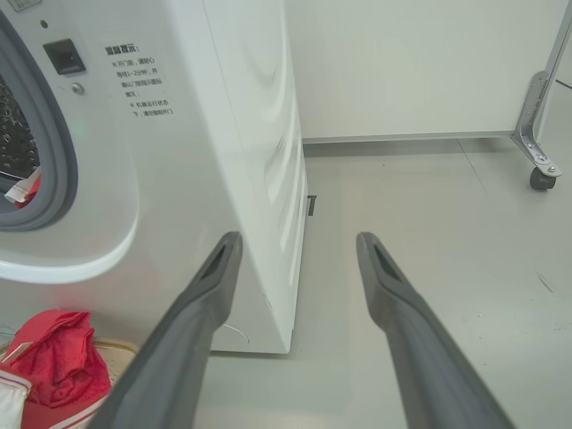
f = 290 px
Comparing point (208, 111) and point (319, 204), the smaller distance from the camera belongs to point (208, 111).
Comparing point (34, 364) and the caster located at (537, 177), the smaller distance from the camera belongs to point (34, 364).
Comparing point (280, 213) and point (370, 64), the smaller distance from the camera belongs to point (280, 213).
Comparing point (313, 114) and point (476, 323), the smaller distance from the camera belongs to point (476, 323).
